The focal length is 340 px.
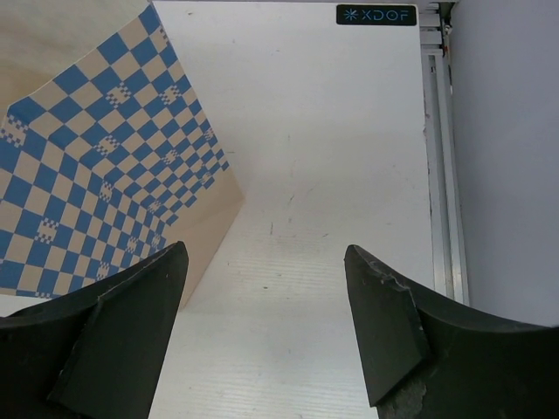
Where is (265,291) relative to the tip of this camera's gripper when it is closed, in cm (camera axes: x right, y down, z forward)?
(-0.9, 7.2, 24.2)

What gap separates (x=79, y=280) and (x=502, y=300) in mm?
377

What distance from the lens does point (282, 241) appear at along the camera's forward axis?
1.327ft

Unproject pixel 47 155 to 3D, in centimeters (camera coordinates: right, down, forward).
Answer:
(-11.1, -2.8, 16.2)

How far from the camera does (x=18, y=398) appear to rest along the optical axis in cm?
5.8

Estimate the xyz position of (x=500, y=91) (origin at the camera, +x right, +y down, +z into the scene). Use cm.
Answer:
(23.9, -13.4, 36.6)

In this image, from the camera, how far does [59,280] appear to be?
18.0 cm

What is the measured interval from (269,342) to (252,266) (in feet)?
0.283

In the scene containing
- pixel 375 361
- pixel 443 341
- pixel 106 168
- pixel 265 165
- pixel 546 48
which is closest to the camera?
pixel 443 341

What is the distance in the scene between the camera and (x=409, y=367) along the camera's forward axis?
0.077 metres

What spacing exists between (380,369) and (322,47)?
0.459 m

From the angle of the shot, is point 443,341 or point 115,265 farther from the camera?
point 115,265

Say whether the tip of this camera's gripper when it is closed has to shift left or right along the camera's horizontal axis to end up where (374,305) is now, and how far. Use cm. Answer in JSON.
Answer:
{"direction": "right", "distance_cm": 3.6}

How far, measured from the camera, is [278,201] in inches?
16.39

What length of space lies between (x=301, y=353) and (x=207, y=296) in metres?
0.123

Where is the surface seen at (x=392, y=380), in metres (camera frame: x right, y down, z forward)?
(0.029, 0.043, 0.088)

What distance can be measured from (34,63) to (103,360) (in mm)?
366

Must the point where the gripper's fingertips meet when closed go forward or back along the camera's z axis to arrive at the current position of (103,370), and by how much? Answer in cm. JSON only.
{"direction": "back", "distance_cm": 7.0}

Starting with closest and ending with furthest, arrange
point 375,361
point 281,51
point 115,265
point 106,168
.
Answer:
point 375,361
point 106,168
point 115,265
point 281,51

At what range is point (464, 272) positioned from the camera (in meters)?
0.404

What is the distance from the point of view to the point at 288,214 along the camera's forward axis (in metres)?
0.412

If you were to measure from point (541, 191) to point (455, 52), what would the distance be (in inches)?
10.54

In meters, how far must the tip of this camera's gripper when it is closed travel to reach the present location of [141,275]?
0.059

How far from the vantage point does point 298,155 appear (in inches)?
16.92

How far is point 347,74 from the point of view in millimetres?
454

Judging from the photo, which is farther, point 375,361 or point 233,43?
point 233,43

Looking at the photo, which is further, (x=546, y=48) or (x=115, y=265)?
(x=546, y=48)
